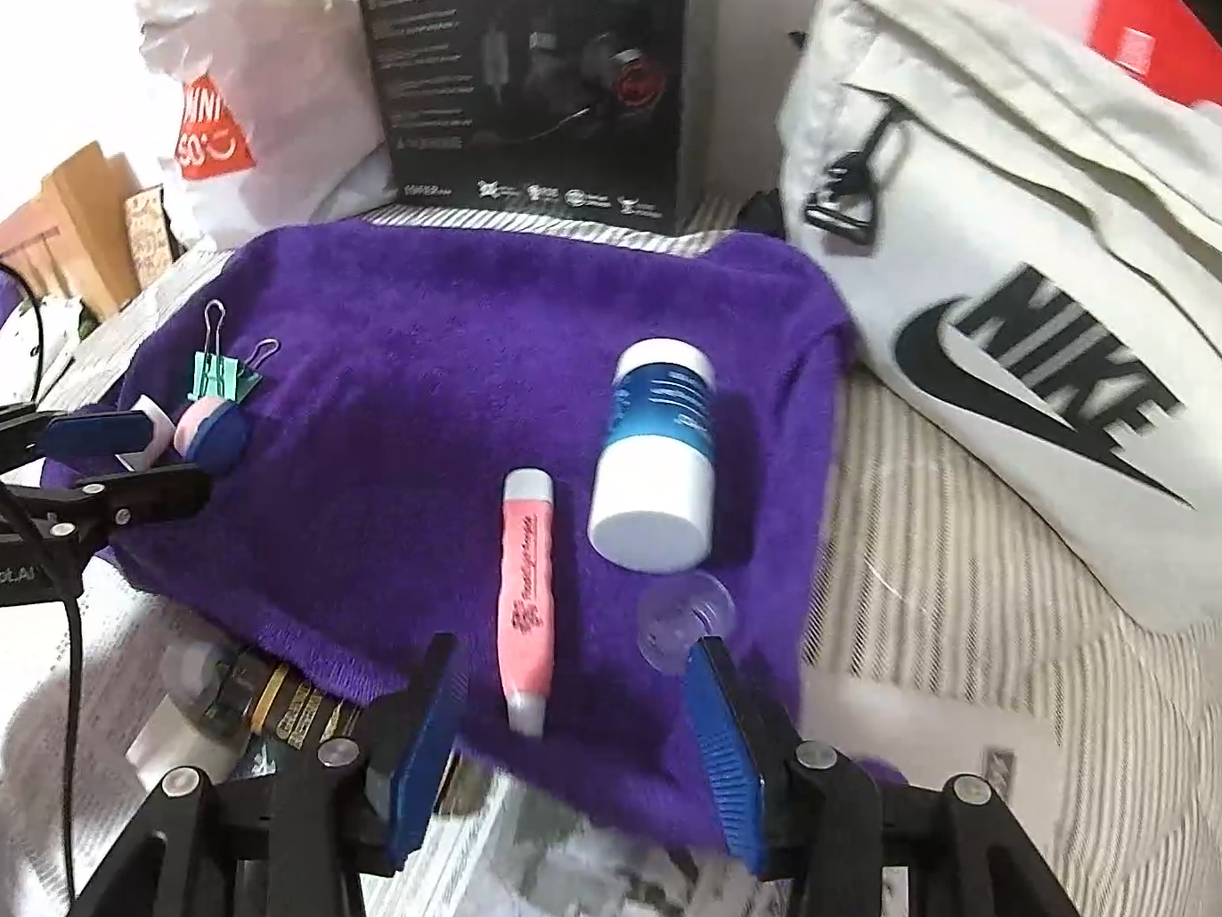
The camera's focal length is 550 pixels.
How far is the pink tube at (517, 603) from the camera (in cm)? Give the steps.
Actual size: about 1.6 cm
Endpoints: (498, 603), (554, 603)
Size in the image = 554 - 498 = 56 px
Depth = focal length * actual size / size in the image = 550 * 1.6 / 56 = 15.7 cm
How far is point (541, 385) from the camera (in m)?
0.22
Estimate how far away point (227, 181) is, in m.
0.27
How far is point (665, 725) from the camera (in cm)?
14.5
